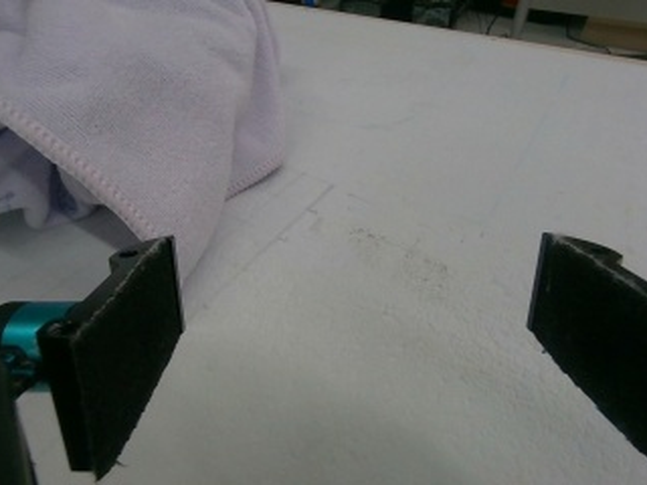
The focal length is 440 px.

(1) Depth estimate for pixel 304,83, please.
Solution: 322 millimetres.
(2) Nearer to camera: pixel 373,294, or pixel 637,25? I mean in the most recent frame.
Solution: Pixel 373,294.
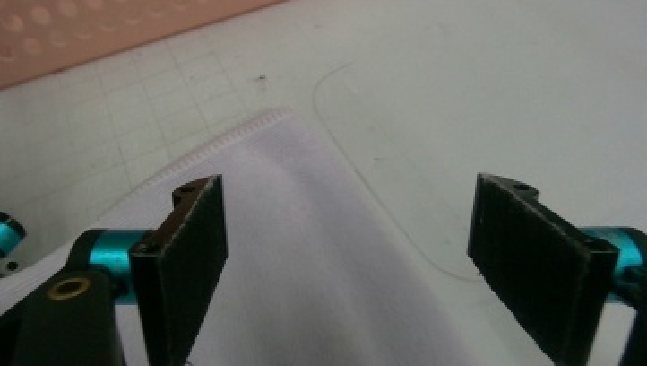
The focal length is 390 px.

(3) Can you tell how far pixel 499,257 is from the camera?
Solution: 93 millimetres.
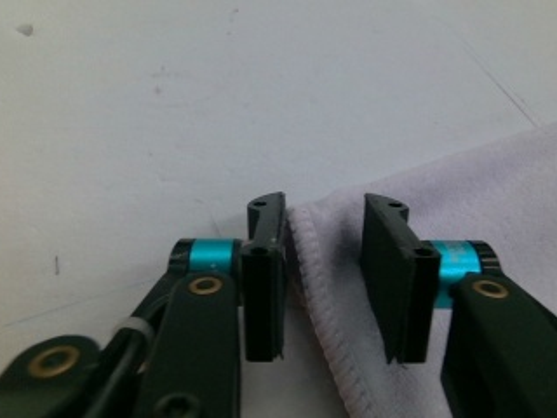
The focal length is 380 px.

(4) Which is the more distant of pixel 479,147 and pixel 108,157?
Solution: Pixel 479,147.
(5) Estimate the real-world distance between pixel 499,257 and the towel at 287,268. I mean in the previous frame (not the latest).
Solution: 95 millimetres.
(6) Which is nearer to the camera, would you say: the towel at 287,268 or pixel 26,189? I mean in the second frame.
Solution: The towel at 287,268.
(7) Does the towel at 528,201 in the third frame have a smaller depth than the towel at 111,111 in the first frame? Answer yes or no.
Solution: Yes.
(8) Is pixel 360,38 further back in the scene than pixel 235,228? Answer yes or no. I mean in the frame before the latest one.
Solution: Yes.
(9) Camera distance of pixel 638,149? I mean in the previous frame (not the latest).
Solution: 192 millimetres.
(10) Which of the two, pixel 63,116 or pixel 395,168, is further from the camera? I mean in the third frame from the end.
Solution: Pixel 395,168.
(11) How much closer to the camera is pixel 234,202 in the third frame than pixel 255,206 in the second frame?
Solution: 64 millimetres.
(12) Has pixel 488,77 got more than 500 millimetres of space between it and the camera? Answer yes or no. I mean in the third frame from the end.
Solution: No.
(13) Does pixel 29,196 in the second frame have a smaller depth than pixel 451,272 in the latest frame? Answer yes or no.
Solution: No.
